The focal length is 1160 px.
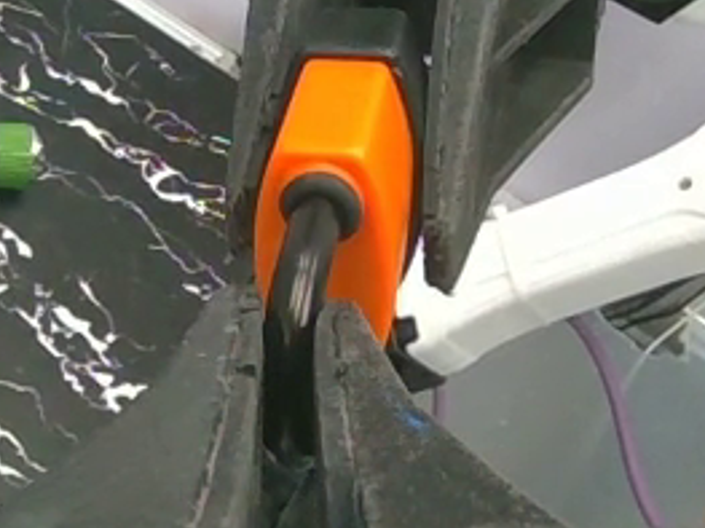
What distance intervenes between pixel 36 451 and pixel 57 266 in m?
0.115

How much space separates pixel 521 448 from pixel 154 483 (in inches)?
29.73

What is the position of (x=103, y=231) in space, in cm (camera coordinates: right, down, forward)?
(-15.4, -2.1, 71.2)

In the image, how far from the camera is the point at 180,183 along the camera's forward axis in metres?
0.765

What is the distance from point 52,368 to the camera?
2.138ft

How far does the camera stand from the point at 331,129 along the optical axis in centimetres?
16.0

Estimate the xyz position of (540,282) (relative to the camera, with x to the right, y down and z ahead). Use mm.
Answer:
(91, 8, 575)

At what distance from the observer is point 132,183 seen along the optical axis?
742 mm

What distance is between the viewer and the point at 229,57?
2.796 ft

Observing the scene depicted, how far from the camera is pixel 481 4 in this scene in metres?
0.183

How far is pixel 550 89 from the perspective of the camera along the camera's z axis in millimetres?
220

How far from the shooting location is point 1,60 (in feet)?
2.394

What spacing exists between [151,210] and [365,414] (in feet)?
2.145

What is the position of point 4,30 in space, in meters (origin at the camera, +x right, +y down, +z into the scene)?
(-0.228, -0.153, 0.741)

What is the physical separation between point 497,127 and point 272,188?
0.190ft

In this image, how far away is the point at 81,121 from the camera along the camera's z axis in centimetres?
74.2
